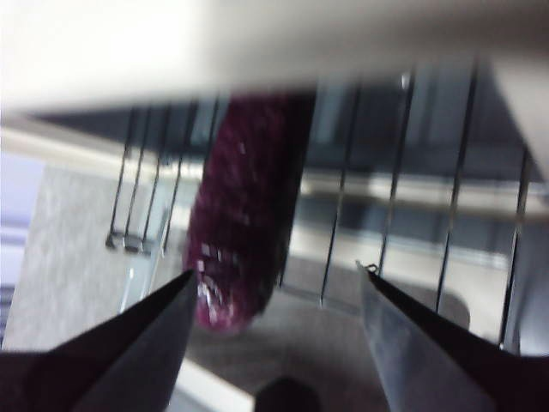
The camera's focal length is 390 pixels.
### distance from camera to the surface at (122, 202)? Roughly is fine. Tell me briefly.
42cm or so.

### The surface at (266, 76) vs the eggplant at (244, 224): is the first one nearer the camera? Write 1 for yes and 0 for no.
1

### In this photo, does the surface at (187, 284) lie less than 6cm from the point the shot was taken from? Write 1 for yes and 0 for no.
0

